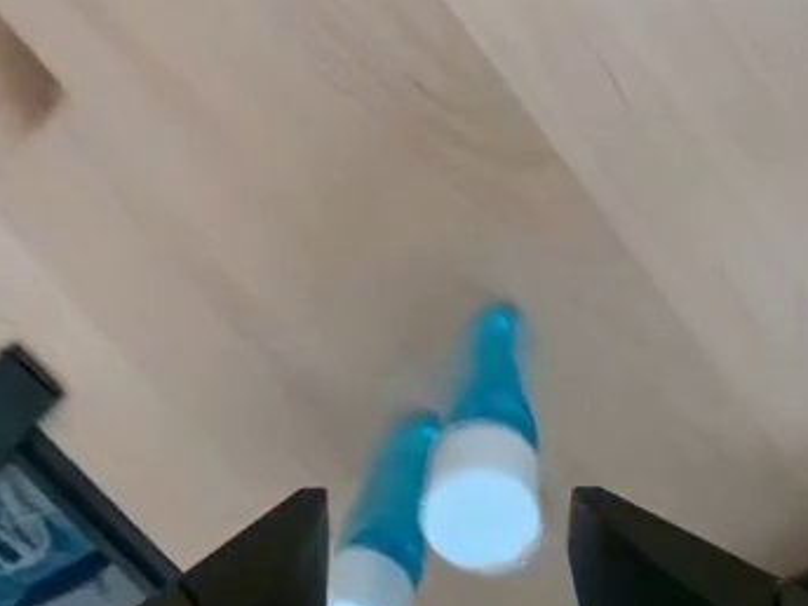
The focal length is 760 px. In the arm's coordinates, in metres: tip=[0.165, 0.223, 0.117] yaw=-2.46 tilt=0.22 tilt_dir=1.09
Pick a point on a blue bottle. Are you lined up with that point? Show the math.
Blue bottle: pixel (482, 510)
Where the gripper would land: (497, 271)
Offset right in the picture ≈ 0.004 m
Offset up in the picture ≈ -0.020 m
Picture right, in the arm's axes = (cos(yaw), sin(yaw)) = (cos(-2.46), sin(-2.46)) = (-0.777, -0.630)
Picture up, in the arm's axes = (-sin(yaw), cos(yaw)) = (0.630, -0.777)
Move = offset right × picture right + offset up × picture up = 0.004 × (-0.777, -0.630) + (-0.020) × (0.630, -0.777) = (-0.016, 0.013) m
Target = tip + move = (0.165, 0.223) + (-0.016, 0.013) = (0.149, 0.236) m
Length of the move = √((-0.016)² + 0.013²) = 0.021 m
Lined up (within 0.02 m)? 0.021 ≥ 0.02, so no
